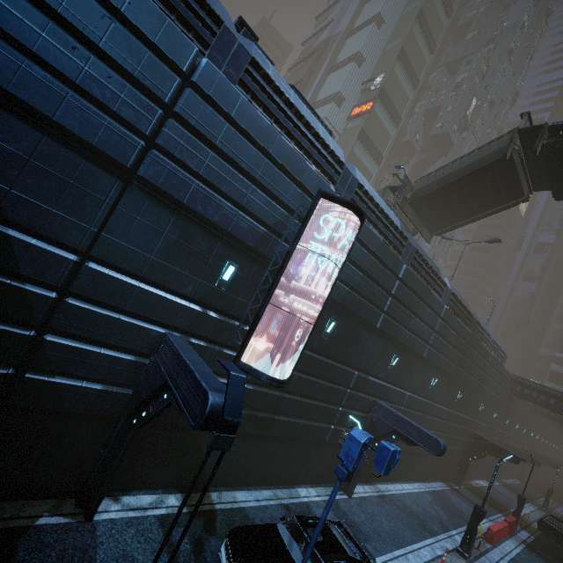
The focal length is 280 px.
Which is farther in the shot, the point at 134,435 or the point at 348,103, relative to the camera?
the point at 348,103

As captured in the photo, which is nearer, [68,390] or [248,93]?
[68,390]

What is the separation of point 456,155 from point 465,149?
1383mm

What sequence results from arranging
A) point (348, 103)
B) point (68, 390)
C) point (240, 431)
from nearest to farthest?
point (68, 390) < point (240, 431) < point (348, 103)

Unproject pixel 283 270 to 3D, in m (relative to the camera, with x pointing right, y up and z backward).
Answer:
(0.07, 0.37, -9.42)

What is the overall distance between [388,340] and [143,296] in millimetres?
12531

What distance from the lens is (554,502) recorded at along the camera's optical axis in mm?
39625

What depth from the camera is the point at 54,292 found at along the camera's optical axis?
21.2 ft

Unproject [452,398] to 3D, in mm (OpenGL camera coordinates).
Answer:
(13505, -9200, -22219)

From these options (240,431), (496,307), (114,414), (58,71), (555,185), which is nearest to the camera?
(58,71)

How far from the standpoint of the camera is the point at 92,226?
674 cm

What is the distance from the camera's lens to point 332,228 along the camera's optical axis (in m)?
10.9

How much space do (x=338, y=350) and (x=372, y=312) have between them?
8.23ft

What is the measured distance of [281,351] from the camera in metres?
10.7

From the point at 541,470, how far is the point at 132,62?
89.9 metres

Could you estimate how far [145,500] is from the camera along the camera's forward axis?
849 cm

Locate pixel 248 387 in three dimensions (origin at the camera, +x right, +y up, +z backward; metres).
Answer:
(-1.18, -3.81, -10.11)

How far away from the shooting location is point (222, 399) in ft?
17.6

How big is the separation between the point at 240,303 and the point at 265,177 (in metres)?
4.15

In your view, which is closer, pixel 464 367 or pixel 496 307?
pixel 464 367

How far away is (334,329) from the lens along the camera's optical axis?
41.1 feet

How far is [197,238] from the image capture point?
8.23 metres

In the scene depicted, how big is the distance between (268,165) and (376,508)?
1730cm
